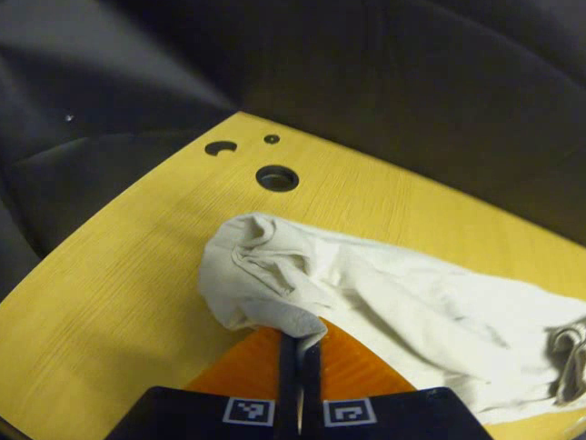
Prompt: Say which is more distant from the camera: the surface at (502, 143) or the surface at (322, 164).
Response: the surface at (322, 164)

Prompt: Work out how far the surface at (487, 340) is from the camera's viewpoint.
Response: 8.2 inches

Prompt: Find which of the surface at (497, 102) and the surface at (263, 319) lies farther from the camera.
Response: the surface at (497, 102)

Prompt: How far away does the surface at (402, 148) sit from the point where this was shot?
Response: 14.0 inches

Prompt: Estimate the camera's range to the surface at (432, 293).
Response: 9.6 inches

